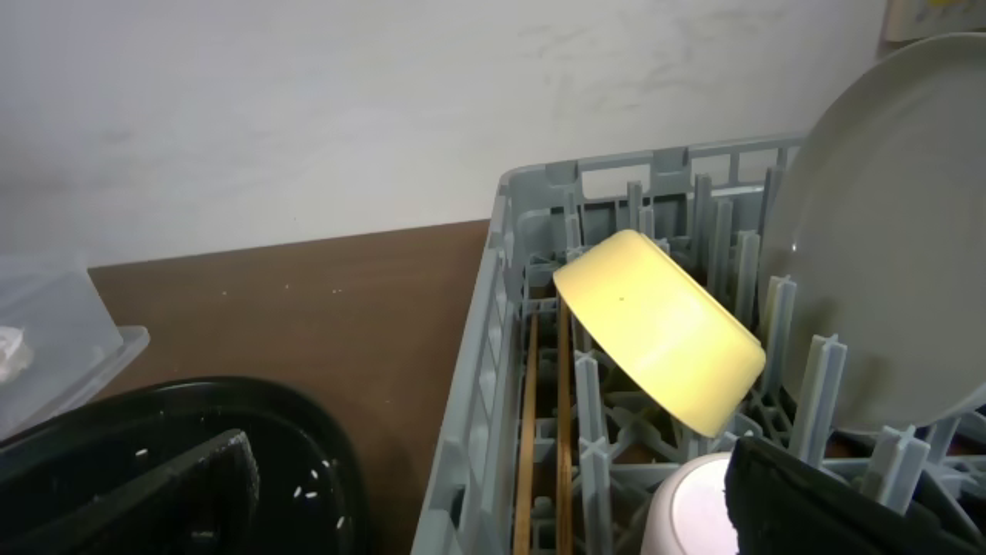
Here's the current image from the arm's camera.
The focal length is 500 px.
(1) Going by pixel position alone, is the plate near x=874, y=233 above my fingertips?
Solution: yes
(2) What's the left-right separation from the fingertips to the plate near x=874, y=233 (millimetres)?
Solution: 213 to the right
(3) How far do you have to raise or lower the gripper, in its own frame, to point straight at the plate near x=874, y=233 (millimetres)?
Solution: 21 down
